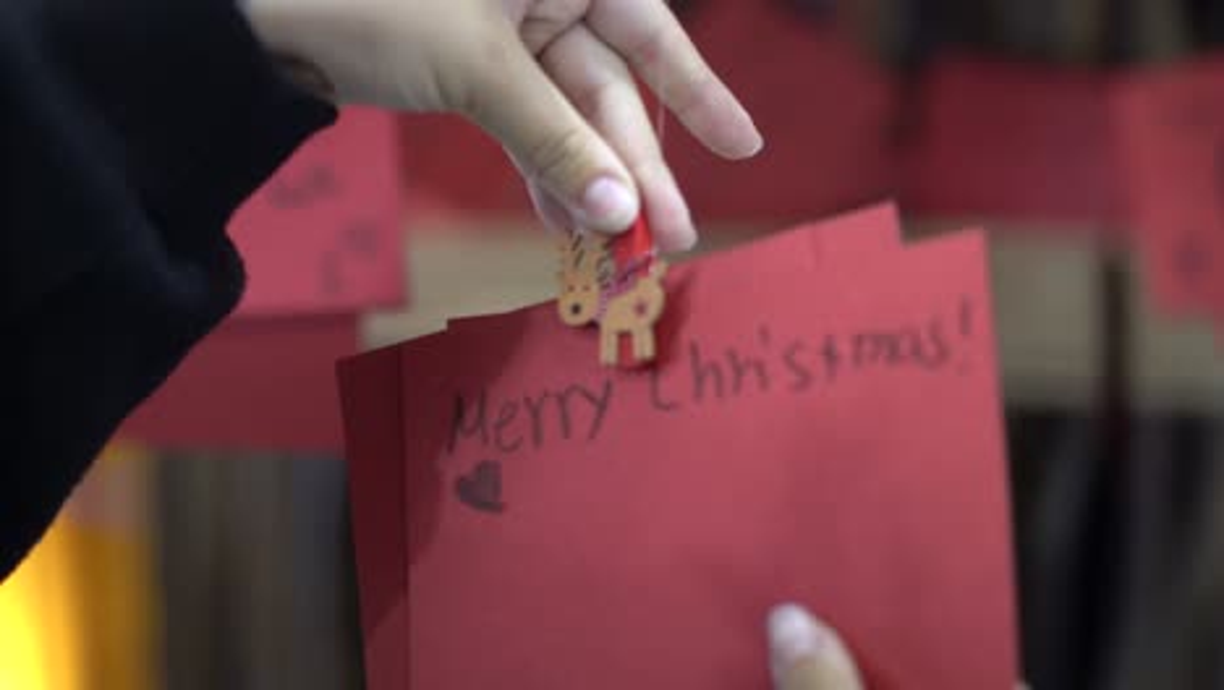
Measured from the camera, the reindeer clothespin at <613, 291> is 58 cm away.
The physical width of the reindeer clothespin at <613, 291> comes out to 3 cm.
